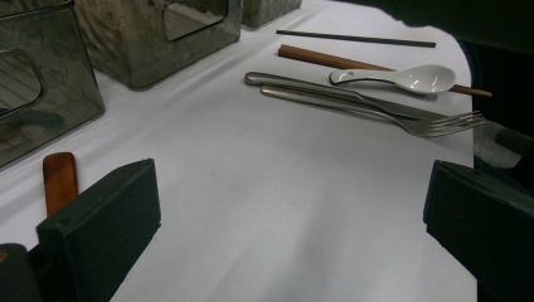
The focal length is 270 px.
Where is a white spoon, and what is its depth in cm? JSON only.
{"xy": [409, 77], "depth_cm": 29.0}
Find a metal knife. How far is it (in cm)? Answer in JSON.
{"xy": [315, 88], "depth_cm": 26.1}
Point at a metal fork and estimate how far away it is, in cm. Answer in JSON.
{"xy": [391, 116], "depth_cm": 25.0}
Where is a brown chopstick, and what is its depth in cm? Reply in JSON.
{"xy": [326, 59], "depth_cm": 30.9}
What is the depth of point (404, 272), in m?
0.15
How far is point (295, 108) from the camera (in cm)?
24.4
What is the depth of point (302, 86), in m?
0.26
